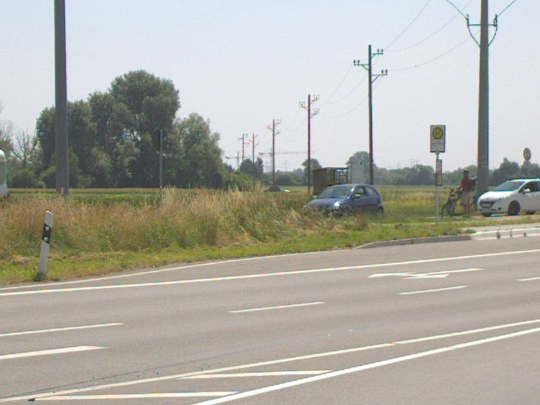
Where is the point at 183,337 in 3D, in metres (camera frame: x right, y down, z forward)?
(-0.88, 1.36, 23.50)

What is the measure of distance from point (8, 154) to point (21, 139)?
5.73ft

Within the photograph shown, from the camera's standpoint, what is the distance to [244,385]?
18.4m

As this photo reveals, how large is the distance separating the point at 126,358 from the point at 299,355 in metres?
1.78

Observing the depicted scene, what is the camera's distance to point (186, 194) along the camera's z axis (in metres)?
58.2

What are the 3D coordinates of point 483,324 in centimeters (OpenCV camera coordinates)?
(250, 142, 2718)

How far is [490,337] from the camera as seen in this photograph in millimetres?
25014

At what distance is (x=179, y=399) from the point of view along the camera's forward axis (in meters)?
17.1

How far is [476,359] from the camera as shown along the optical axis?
859 inches

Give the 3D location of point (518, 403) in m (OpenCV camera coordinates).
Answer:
(1.87, 1.50, 17.48)

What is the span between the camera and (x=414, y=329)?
26.2 metres

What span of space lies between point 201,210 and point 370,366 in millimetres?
30684

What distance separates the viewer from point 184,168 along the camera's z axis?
60.8m

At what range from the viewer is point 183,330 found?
80.4ft

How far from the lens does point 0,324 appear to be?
24629 millimetres

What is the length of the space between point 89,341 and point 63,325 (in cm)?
206

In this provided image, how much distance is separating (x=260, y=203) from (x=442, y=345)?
1195 inches

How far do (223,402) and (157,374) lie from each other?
8.16 feet
